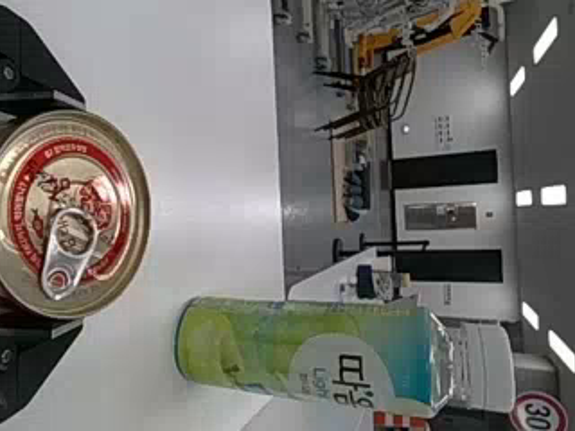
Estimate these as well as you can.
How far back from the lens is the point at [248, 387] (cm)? That's 22.2 cm.
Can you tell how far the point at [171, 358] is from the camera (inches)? Maybe 9.2 in.
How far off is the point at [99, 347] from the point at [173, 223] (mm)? That's roughly 87 mm.
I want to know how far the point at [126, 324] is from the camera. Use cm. Somewhere near 19.9 cm.
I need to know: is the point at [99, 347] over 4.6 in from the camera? yes
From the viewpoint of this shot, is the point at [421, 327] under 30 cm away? yes
